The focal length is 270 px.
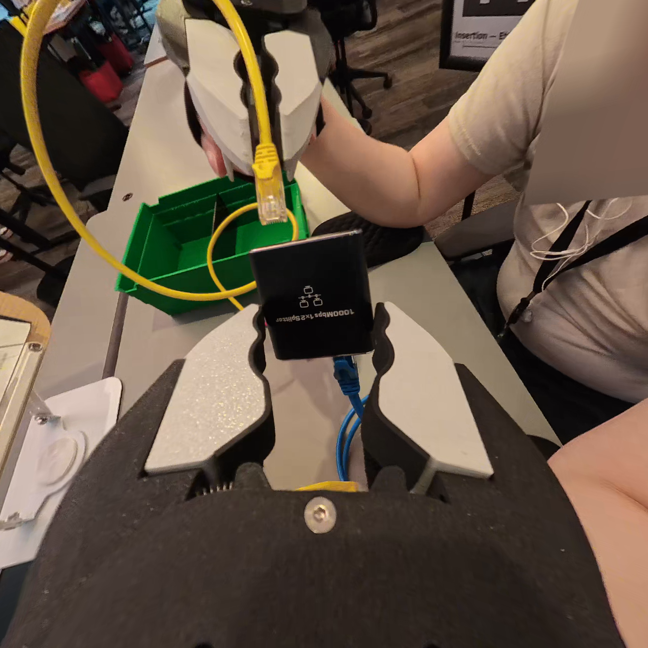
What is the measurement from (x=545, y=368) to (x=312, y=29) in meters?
0.517

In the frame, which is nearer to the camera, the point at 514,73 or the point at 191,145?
the point at 514,73

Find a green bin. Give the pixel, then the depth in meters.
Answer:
[196, 245], 0.575 meters

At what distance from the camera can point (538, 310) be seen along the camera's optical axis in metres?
0.393

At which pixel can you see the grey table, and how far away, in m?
(87, 333), 0.525 m

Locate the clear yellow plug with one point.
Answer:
(270, 196)

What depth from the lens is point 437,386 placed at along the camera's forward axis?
82 millimetres

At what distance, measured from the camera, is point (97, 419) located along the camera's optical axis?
16.60 inches

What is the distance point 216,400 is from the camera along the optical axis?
0.248ft

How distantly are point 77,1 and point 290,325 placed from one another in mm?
5263

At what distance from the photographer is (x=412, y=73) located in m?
2.101

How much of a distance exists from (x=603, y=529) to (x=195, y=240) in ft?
2.247

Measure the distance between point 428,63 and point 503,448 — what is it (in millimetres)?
3008

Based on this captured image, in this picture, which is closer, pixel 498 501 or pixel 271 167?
pixel 498 501

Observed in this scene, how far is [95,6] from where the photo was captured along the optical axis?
11.088 feet

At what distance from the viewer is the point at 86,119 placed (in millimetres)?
1158

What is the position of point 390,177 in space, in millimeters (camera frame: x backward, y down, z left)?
(-347, -187, -86)

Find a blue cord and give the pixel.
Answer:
(347, 382)

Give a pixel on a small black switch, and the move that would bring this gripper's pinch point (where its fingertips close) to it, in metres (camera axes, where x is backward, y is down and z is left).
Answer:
(314, 296), offset (0.019, -0.004, 0.003)

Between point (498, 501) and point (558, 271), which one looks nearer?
point (498, 501)

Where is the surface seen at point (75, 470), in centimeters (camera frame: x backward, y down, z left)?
(-38.3, 20.7, 35.0)

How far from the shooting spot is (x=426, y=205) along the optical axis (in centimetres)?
39.2
